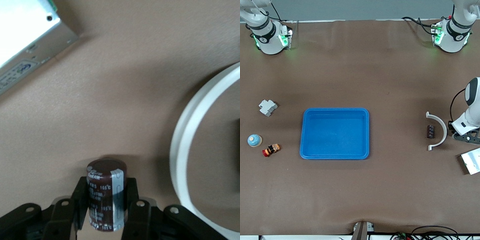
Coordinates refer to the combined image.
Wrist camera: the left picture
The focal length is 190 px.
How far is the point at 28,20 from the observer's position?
0.11 meters

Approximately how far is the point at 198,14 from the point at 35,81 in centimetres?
13.6

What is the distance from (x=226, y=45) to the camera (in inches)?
5.72

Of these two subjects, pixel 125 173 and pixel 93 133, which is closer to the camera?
pixel 125 173

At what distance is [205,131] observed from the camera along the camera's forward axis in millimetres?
157

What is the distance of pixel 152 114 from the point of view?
0.16 metres

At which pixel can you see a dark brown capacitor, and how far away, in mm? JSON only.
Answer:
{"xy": [103, 185], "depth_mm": 130}

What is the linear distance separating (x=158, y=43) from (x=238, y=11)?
61mm

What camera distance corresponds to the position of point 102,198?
0.431 feet

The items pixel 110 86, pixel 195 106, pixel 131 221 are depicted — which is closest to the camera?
pixel 131 221

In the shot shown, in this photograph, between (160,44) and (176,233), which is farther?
(160,44)

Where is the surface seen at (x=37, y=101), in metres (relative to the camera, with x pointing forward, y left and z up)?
(0.160, 0.069, 0.016)

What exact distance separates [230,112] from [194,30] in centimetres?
6.9

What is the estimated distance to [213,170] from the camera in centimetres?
16.2

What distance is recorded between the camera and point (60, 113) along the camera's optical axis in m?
0.16

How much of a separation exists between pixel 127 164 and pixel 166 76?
0.08 m

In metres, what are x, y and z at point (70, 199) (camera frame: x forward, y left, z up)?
(0.121, 0.031, -0.050)

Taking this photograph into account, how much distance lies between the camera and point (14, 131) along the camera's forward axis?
6.53 inches
